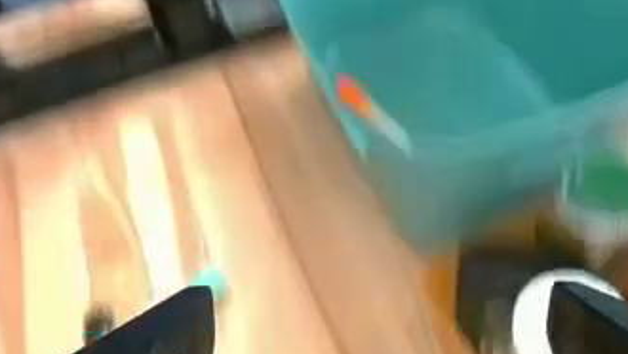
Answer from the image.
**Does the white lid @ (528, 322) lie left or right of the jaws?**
right

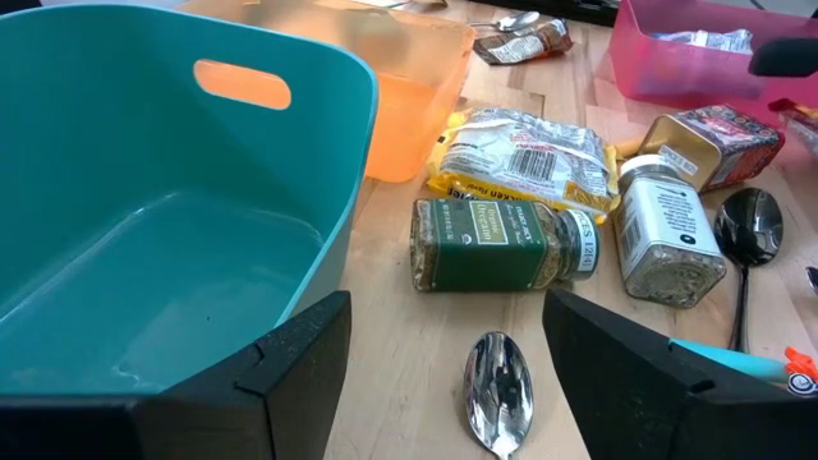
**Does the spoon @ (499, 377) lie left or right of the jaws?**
right

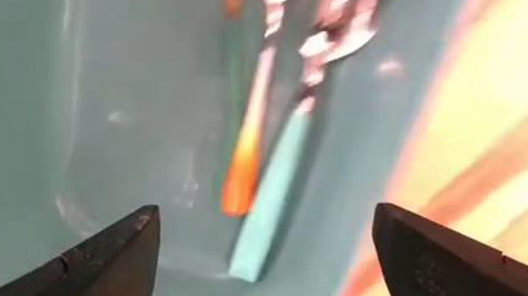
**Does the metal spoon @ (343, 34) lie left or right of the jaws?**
right

